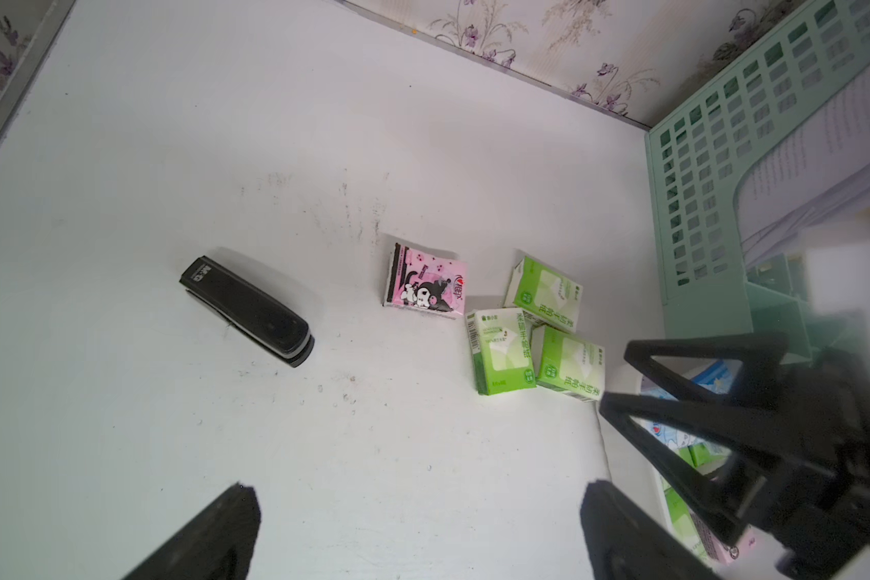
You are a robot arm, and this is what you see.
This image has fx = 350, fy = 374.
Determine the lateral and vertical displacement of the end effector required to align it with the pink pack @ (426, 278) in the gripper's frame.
The gripper should go 0.4 centimetres right and 3.6 centimetres down.
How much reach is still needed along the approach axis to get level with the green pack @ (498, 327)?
21.7 centimetres or so.
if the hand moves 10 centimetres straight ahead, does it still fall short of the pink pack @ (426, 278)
yes
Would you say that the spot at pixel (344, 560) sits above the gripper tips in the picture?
No.
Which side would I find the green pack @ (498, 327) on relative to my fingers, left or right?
Right!
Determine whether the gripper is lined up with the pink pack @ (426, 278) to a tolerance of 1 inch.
no
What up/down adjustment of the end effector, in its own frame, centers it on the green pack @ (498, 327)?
Move 7.8 centimetres down.
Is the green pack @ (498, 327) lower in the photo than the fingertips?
No.
